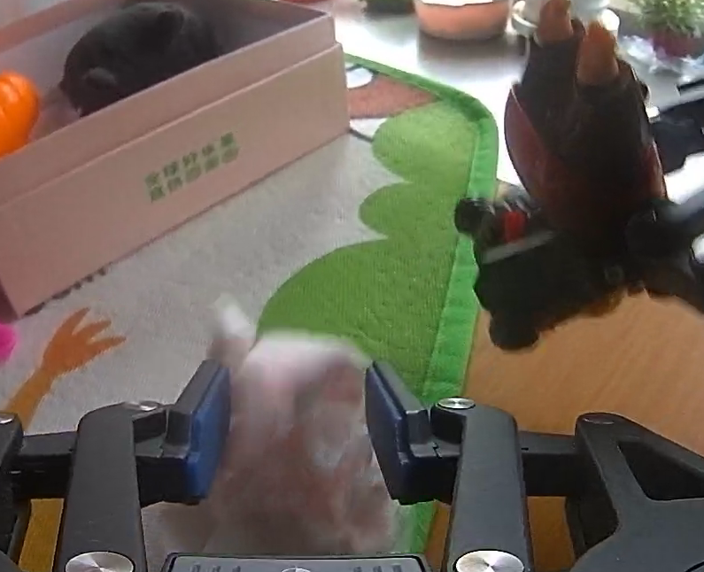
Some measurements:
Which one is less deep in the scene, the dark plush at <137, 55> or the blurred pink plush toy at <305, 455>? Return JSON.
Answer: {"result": "blurred pink plush toy"}
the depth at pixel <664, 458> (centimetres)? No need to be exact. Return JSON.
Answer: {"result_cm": 9}
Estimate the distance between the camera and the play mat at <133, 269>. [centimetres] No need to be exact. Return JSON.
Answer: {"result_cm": 28}
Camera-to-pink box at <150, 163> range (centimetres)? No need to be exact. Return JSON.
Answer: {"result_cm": 27}
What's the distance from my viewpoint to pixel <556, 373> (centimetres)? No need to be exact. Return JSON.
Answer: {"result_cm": 23}
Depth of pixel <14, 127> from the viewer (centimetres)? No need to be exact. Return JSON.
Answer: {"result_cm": 33}
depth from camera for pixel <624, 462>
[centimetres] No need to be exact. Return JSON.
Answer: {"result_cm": 9}
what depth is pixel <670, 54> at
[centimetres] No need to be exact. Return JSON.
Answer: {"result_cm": 160}
